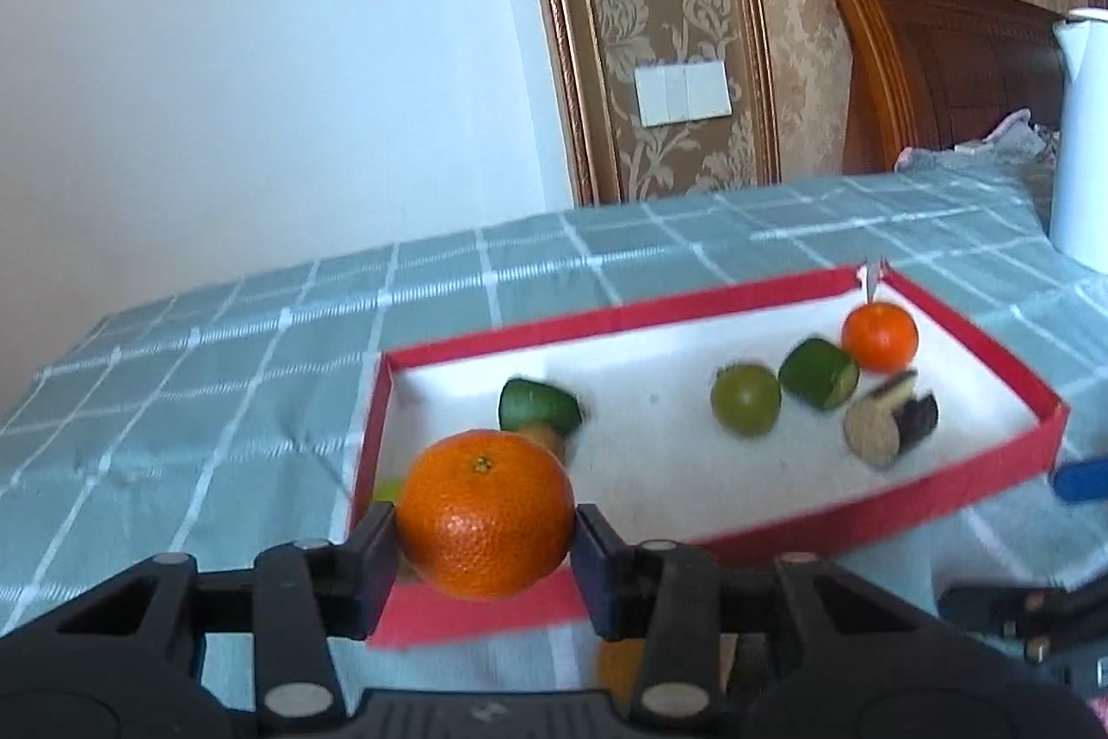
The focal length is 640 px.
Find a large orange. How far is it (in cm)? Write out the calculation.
Pixel: (484, 512)
Edge pixels: (396, 514), (573, 514)
Size in pixels = 573 - 396 = 177 px
Real size: about 3.9 cm
Depth = focal length * real size / size in pixels = 640 * 3.9 / 177 = 14.1 cm
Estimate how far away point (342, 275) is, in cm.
63.0
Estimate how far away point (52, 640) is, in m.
0.06
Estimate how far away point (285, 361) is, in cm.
46.6
